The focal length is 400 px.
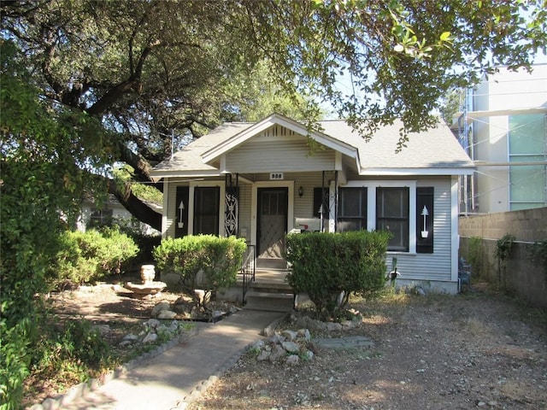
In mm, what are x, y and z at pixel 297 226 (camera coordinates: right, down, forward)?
(572, 530, 9844)

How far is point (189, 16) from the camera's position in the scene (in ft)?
24.1

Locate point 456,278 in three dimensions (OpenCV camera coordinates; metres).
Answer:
(4.43, 1.79, 9.78)

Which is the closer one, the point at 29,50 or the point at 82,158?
the point at 82,158

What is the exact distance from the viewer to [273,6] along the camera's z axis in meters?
5.97

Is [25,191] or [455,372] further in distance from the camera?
[455,372]

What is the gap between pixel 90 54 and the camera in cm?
1105

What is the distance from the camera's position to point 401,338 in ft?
19.8

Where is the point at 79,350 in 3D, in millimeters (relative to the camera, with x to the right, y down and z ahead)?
(-2008, 1511, 4195)

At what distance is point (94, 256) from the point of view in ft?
33.8

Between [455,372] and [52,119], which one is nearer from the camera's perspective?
[52,119]

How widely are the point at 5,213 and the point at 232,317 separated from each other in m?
4.82

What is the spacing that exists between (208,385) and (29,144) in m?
2.89

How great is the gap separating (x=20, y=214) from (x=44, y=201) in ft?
0.83

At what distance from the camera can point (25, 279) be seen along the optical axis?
11.1 ft

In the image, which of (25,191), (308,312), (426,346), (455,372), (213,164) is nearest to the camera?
(25,191)

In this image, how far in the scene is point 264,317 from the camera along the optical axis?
745 cm

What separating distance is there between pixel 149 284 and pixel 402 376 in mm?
6233

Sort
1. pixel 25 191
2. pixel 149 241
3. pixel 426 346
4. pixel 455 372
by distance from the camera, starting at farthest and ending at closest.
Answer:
pixel 149 241, pixel 426 346, pixel 455 372, pixel 25 191

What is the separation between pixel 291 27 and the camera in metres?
6.27

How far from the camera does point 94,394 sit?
3818mm

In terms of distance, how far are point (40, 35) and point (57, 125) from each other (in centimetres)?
808

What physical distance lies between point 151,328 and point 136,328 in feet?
2.26
